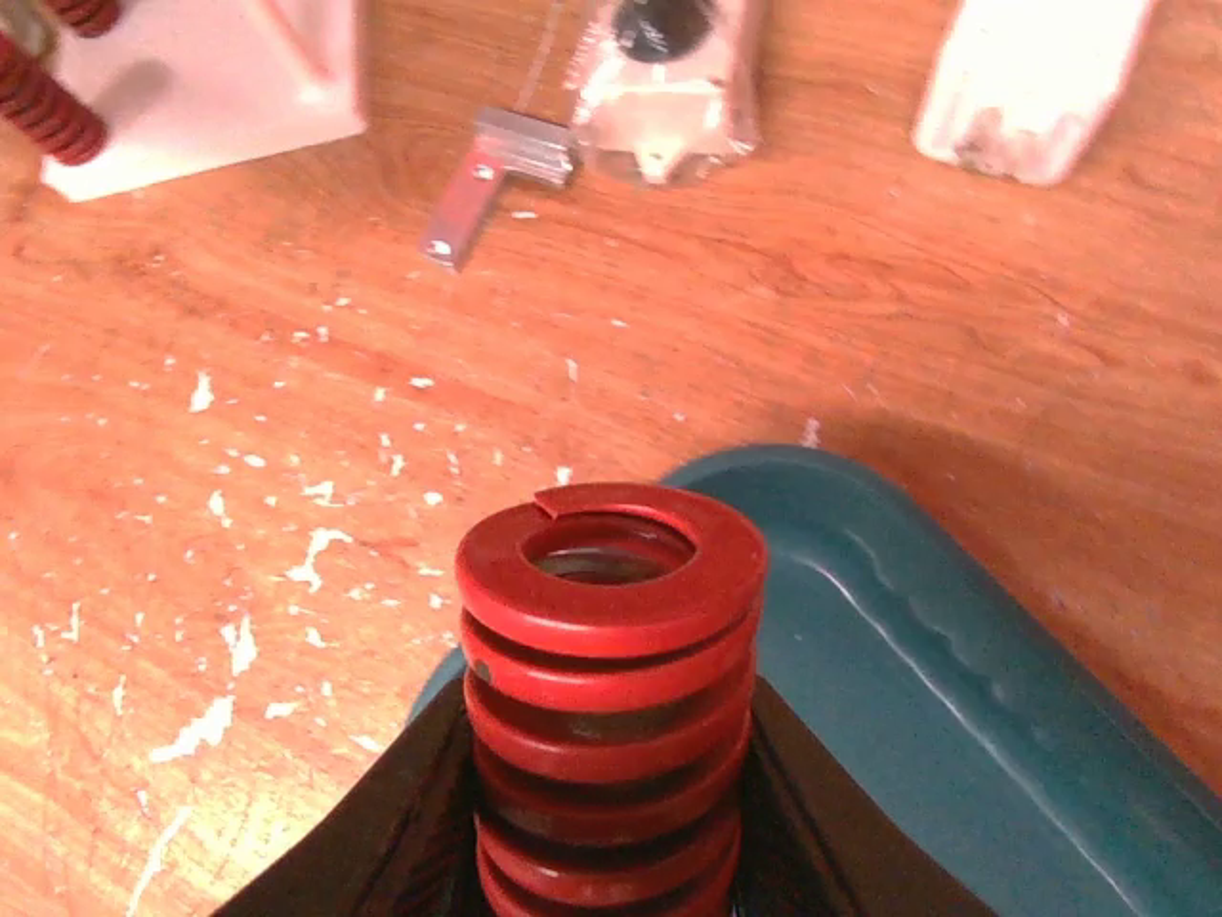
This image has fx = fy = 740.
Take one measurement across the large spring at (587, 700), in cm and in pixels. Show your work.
Real size: about 2.8 cm
Edges: (466, 700), (749, 700)
Size in pixels = 749 - 466 = 283 px
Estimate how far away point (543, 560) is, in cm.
7.8
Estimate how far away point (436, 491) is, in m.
0.29
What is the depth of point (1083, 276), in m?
0.27
